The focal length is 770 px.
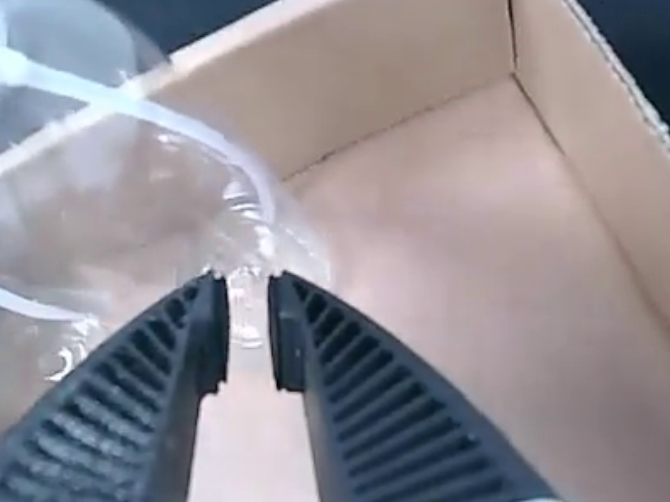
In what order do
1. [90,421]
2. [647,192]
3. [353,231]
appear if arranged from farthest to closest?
1. [353,231]
2. [647,192]
3. [90,421]

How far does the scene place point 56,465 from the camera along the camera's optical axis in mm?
88

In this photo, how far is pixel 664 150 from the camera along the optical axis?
11.0 centimetres

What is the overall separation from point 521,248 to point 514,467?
0.078 m

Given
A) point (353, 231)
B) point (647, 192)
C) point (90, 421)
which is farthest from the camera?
point (353, 231)

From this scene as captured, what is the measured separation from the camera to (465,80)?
0.166 m

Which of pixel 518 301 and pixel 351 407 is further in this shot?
pixel 518 301

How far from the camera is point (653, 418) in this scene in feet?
0.476

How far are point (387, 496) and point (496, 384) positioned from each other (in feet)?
0.244

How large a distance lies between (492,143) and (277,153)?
4.7 centimetres

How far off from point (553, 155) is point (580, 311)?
3.3cm

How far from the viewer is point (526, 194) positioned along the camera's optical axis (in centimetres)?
16.2

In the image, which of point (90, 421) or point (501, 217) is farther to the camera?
point (501, 217)

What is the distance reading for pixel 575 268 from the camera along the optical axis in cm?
15.6

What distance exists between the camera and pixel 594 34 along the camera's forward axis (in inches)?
4.64

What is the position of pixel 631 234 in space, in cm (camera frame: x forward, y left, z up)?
(14.3, -5.4, 0.3)

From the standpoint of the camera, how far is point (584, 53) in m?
0.122

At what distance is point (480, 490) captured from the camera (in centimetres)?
8.7

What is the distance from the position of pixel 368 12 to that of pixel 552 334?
72 millimetres

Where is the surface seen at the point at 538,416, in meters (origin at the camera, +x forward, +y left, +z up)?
(0.152, -0.039, -0.032)

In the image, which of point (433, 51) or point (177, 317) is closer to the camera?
point (177, 317)

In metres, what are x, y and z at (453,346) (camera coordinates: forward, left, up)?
(0.160, -0.024, -0.019)

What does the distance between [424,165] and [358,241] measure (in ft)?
0.073
